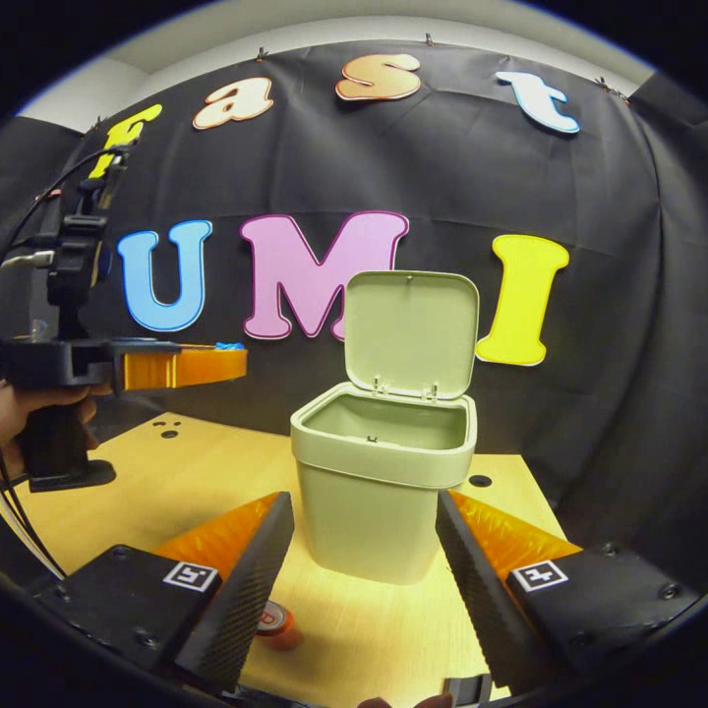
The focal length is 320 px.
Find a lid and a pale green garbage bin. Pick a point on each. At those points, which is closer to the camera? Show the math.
Lid: at (409, 308), depth: about 43.3 cm
Pale green garbage bin: at (383, 434), depth: about 51.7 cm
Depths: 43.3 < 51.7
Closer to the camera: lid
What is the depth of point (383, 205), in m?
0.539
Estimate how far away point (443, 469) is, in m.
0.270
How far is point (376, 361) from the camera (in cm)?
48.0
